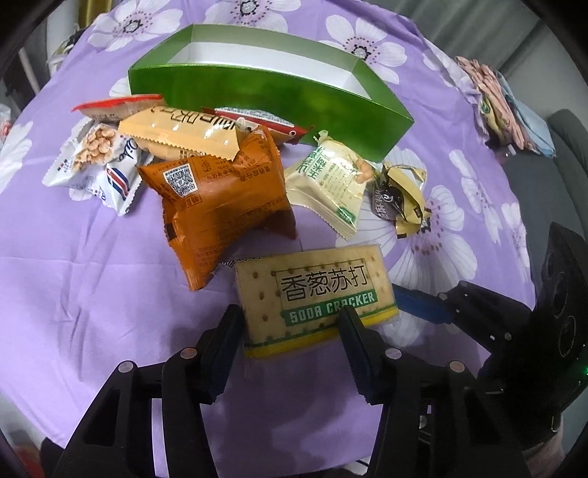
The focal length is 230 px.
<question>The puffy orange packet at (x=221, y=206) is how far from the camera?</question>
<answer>about 10.0cm</answer>
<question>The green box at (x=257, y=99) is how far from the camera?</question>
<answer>about 15.7cm</answer>
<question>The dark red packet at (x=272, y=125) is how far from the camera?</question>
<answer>about 14.1cm</answer>
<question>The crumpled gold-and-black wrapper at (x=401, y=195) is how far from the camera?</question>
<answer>about 17.0cm</answer>
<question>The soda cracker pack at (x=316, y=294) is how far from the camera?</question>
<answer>about 12.4cm</answer>
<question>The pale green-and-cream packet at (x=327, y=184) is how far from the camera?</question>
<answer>about 16.1cm</answer>
